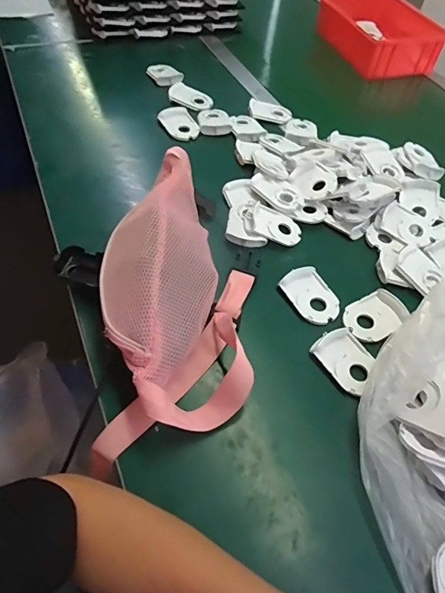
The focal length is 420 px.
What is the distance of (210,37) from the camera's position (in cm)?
104.1

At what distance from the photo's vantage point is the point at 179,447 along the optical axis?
1.379ft

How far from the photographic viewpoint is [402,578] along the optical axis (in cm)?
36.1

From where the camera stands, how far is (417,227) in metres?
0.635

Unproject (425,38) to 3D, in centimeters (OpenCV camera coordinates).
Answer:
(44.3, -56.4, 92.2)

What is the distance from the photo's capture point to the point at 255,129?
782 mm

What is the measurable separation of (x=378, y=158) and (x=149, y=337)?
526 mm

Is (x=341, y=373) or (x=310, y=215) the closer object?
(x=341, y=373)

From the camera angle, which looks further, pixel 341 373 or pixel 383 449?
pixel 341 373

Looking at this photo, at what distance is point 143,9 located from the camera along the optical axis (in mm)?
960

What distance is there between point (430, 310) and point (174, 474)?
30.6cm

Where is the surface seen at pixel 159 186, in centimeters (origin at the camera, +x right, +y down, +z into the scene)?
(-8.0, -14.0, 53.8)

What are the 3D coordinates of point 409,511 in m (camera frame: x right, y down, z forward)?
(0.169, 0.194, 0.380)

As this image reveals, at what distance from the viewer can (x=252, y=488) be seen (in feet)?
1.311

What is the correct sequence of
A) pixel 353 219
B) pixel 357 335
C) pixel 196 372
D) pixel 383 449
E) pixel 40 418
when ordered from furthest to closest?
1. pixel 40 418
2. pixel 353 219
3. pixel 357 335
4. pixel 196 372
5. pixel 383 449

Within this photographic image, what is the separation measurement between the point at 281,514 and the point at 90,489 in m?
0.173

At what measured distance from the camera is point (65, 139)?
69.1 centimetres

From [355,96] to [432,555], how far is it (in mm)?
1365

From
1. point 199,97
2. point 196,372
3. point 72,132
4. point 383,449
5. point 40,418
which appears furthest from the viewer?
point 40,418

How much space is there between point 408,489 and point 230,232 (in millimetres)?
376

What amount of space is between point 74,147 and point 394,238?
0.518 metres

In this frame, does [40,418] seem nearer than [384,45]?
No

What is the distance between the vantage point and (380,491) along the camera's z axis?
383mm
